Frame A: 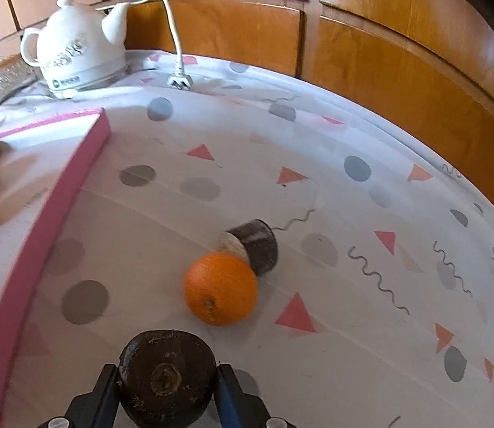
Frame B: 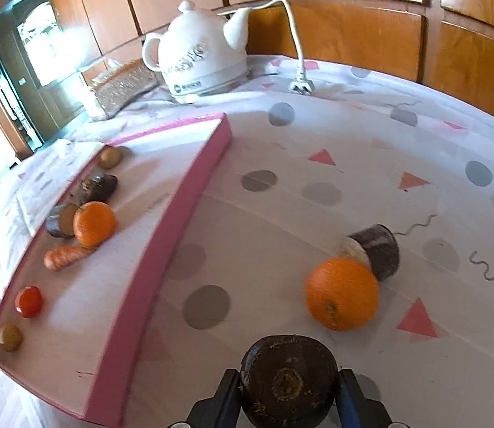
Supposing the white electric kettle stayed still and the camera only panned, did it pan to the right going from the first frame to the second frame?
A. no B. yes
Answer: A
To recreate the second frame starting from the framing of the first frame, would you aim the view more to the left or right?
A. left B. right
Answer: A
